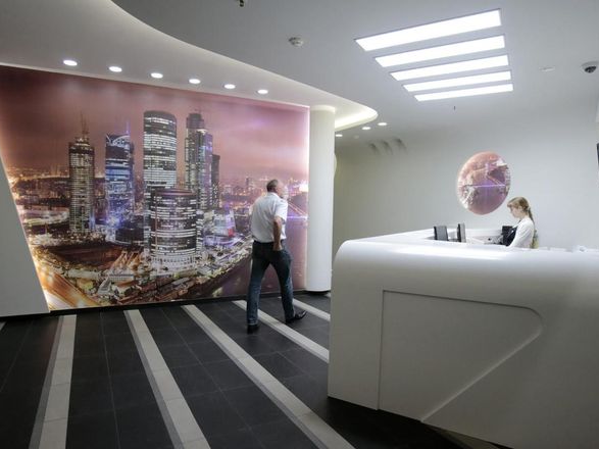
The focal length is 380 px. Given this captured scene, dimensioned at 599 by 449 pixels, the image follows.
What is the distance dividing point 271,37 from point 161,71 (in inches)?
80.3

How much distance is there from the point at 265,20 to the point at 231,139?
9.86ft

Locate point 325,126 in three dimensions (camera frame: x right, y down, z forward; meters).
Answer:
(0.42, -1.63, 6.34)

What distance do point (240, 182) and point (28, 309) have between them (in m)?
3.29

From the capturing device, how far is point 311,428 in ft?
8.33

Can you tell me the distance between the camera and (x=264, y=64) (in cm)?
390

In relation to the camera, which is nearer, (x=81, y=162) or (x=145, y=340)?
(x=145, y=340)

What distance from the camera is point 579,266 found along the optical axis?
2.25 m

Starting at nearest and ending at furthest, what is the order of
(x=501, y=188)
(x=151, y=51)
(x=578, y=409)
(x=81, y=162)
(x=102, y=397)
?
(x=578, y=409) → (x=102, y=397) → (x=151, y=51) → (x=81, y=162) → (x=501, y=188)

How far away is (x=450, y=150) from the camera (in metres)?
8.01

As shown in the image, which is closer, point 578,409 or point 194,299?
point 578,409

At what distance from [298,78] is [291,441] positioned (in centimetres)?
358

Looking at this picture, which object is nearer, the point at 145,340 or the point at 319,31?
the point at 319,31

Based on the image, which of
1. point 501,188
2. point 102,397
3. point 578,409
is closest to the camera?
point 578,409

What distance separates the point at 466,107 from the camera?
6001 millimetres

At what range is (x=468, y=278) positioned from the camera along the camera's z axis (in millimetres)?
2467

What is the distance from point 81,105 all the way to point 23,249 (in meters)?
1.96

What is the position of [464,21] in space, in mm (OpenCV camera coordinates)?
(1273, -1565, 3014)

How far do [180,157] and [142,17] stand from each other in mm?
2661

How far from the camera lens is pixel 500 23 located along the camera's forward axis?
9.95 ft

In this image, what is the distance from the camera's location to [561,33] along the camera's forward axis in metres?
3.20

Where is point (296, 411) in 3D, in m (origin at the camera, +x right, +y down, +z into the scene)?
(-0.02, 1.34, 2.74)

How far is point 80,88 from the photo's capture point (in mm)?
4838
